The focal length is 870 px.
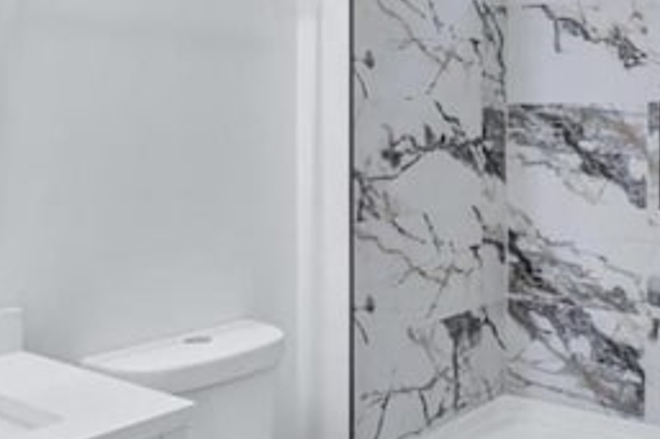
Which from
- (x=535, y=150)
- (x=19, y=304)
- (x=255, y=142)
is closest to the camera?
(x=19, y=304)

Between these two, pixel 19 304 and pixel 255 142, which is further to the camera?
pixel 255 142

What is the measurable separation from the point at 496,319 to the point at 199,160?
3.98 ft

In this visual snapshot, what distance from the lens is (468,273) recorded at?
8.74ft

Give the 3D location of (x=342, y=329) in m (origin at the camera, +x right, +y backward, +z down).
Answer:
(0.04, -2.29, 0.28)

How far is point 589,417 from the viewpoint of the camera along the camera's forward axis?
8.78 ft

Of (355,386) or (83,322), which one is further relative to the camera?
(355,386)

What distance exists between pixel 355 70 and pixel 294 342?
29.0 inches

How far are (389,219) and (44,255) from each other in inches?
36.8

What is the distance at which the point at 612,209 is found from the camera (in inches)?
102

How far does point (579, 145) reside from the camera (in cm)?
265

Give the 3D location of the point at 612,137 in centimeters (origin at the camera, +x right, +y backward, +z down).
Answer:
(86, -258, -25)

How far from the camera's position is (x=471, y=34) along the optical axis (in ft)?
8.59

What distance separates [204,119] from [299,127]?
1.06 feet

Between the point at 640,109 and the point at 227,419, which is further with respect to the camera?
the point at 640,109

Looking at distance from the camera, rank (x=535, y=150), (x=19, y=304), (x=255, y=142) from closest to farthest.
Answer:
(x=19, y=304)
(x=255, y=142)
(x=535, y=150)

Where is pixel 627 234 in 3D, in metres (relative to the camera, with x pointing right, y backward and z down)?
(0.89, -2.57, 0.04)

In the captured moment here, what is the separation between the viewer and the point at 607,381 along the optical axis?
2.65 metres

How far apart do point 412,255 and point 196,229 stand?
0.66 m

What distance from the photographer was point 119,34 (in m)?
1.88

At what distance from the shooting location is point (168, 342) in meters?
1.99

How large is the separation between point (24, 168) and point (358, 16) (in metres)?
0.92

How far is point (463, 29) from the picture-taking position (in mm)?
2583
